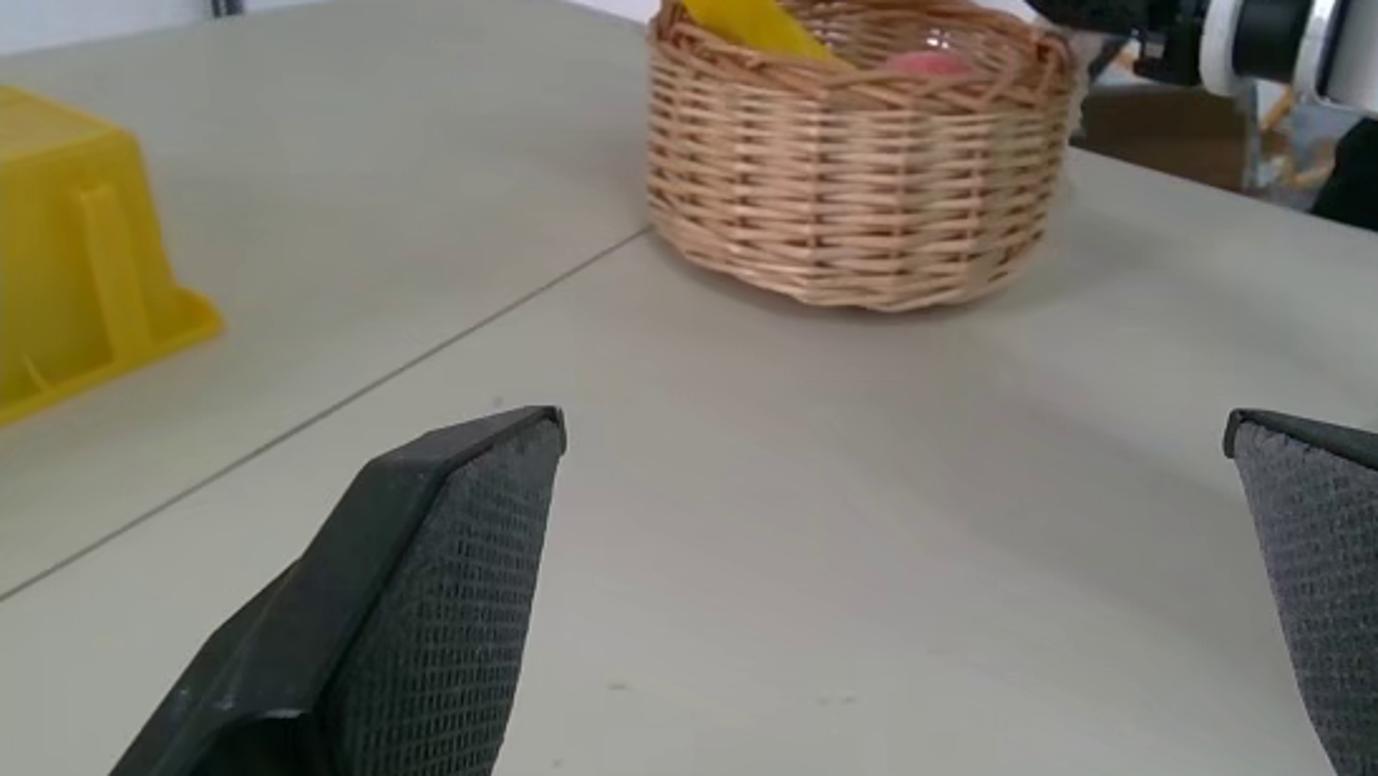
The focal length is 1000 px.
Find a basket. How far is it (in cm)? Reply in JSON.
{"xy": [852, 142], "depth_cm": 37.2}
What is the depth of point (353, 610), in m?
0.064
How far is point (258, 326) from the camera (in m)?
0.371
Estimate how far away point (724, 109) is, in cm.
38.8
